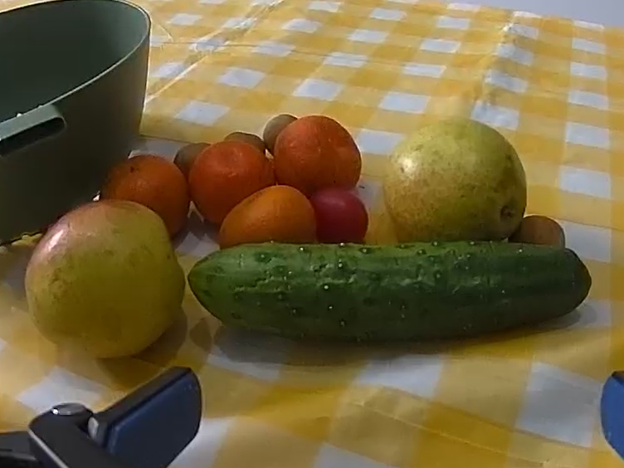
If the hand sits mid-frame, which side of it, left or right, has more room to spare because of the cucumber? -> Left
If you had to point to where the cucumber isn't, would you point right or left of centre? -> Left
